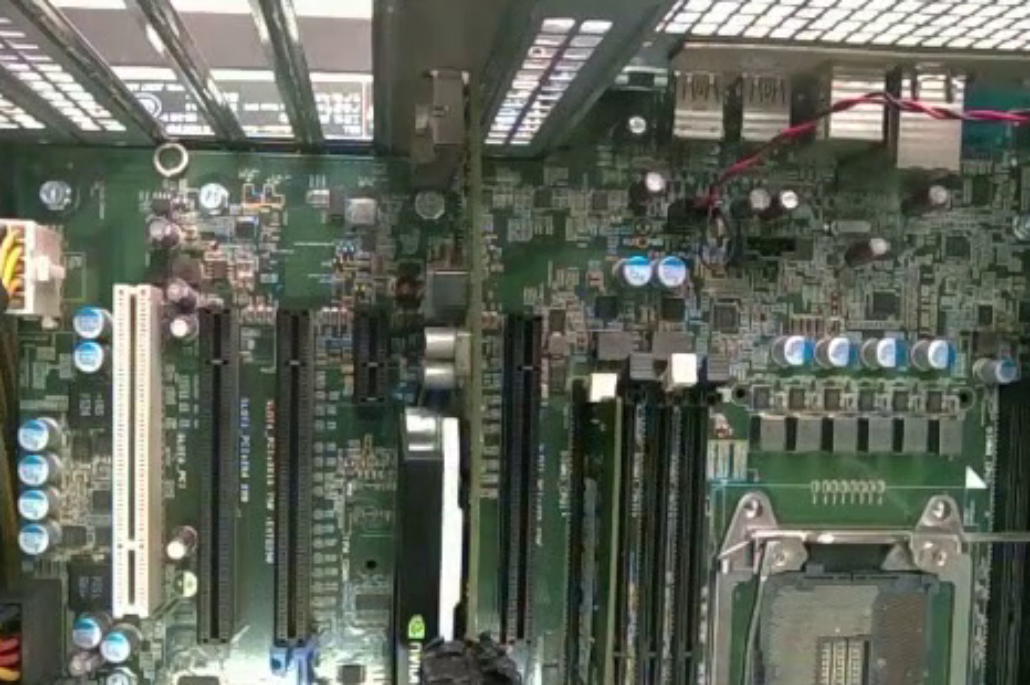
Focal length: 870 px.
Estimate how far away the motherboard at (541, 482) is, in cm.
24.1
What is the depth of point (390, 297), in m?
0.24
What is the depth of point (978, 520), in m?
0.25
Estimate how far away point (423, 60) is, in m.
0.17
